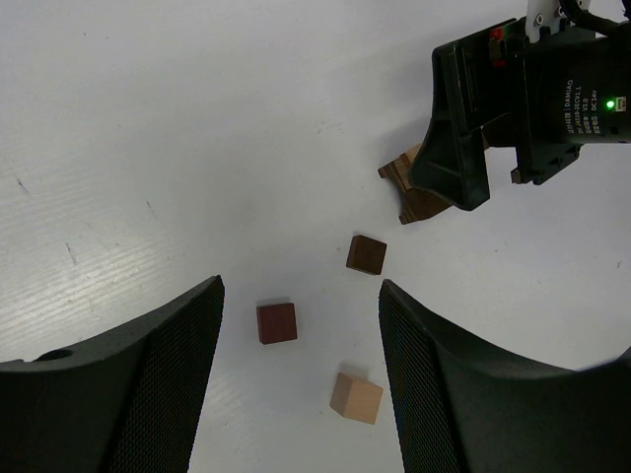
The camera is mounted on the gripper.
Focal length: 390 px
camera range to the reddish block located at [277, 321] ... 31.1cm
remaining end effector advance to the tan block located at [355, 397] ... 1.8cm
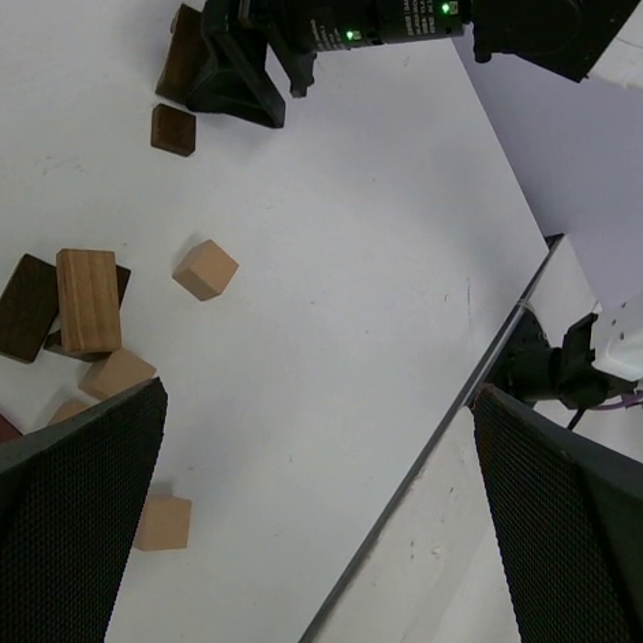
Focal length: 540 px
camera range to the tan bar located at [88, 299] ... 30.7cm
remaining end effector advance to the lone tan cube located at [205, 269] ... 18.8cm
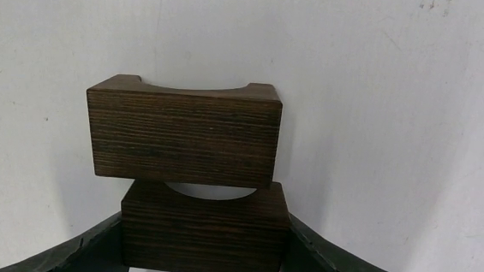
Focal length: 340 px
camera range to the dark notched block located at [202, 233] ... 12.1cm
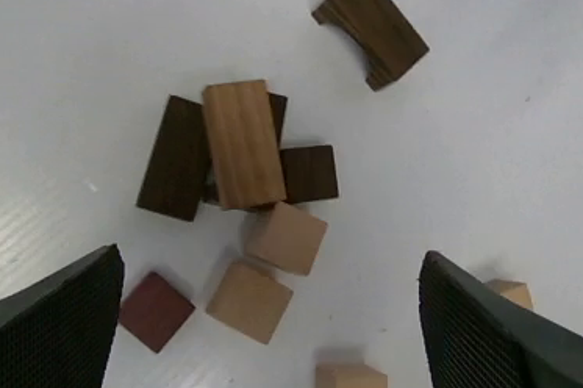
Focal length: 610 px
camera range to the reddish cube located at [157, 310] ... 30.0cm
